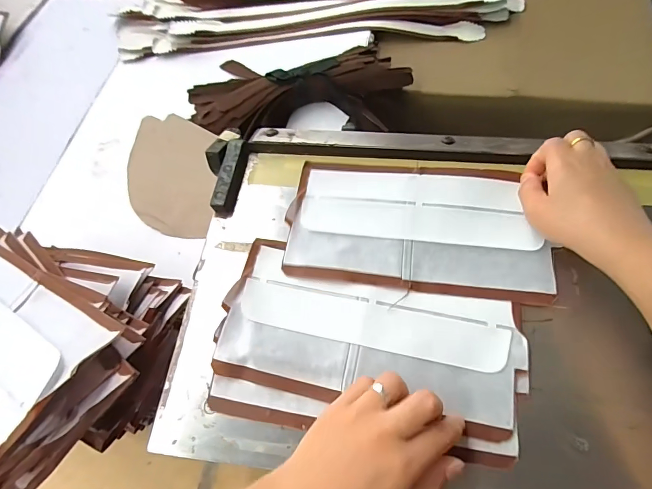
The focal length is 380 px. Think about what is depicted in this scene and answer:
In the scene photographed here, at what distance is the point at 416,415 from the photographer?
23.5cm

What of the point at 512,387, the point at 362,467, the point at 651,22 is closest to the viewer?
the point at 362,467

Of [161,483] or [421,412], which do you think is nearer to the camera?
[421,412]

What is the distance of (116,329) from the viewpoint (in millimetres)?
298

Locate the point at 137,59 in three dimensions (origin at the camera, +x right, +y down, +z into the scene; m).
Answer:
(-0.336, -0.329, 0.685)

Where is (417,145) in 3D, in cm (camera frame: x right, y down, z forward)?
(9.2, -9.9, 38.6)

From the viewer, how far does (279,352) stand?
1.002 feet

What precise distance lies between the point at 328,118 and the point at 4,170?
1.685ft

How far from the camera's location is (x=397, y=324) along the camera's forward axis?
1.013 ft

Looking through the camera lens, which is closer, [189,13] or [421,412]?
[421,412]

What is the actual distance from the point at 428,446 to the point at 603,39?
0.703m

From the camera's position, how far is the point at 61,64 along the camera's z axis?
69.9cm

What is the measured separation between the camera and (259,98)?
1.818 feet

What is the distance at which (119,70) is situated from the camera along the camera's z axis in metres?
0.683

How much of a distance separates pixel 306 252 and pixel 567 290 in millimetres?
220

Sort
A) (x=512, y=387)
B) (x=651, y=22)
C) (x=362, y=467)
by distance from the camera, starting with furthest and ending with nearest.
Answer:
1. (x=651, y=22)
2. (x=512, y=387)
3. (x=362, y=467)

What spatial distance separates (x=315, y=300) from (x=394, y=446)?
131 millimetres

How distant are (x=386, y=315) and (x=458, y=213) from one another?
0.377 feet

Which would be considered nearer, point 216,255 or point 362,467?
point 362,467

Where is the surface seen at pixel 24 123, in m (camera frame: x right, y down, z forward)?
(-0.496, -0.200, 0.634)

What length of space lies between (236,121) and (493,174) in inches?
14.55

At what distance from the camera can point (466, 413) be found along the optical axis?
27.9cm

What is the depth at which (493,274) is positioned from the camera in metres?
0.322
